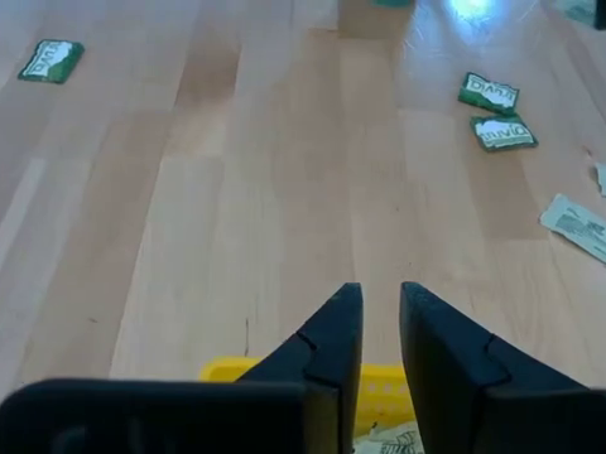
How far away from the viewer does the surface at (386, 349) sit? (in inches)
9.3 inches.

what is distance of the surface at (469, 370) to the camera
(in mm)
60 millimetres.

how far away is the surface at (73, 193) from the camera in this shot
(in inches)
11.7 inches.

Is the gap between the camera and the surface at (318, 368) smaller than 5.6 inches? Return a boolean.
True

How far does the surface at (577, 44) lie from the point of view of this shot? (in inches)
16.2 inches.

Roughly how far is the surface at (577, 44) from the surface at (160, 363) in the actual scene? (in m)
0.491 metres.

